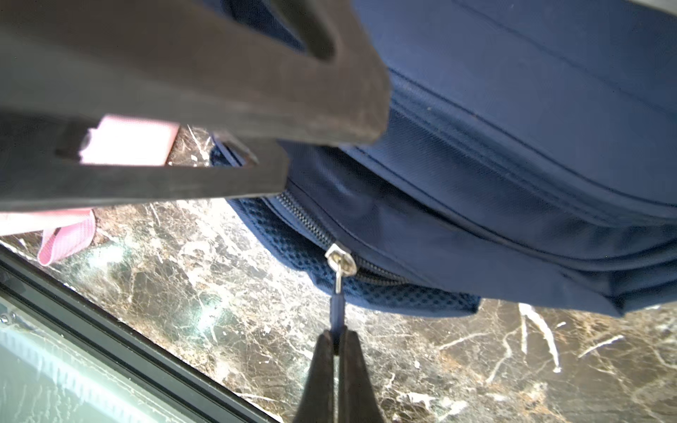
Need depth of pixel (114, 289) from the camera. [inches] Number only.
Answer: 9.1
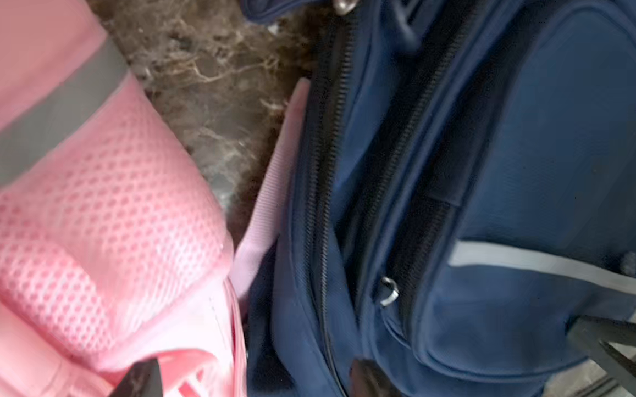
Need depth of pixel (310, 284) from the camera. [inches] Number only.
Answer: 5.7
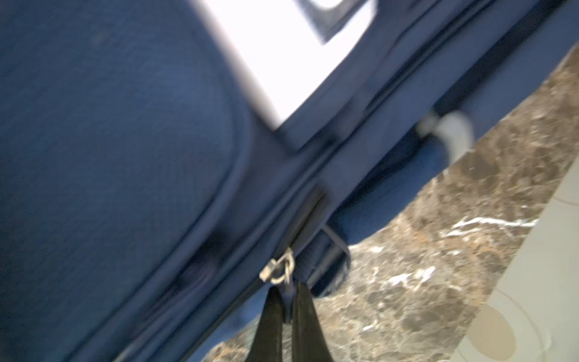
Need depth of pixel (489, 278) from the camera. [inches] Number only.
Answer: 8.1
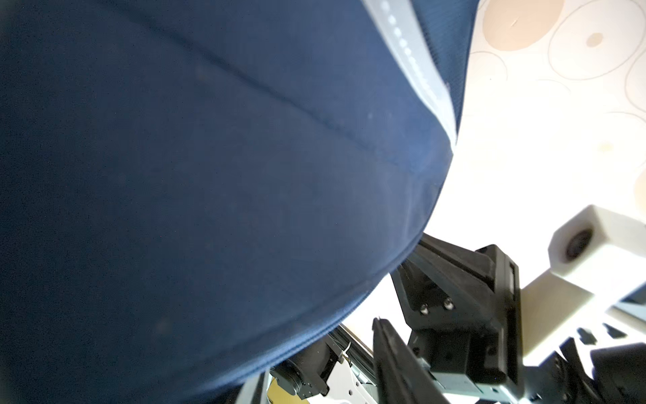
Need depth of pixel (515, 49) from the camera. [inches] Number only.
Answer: 15.7
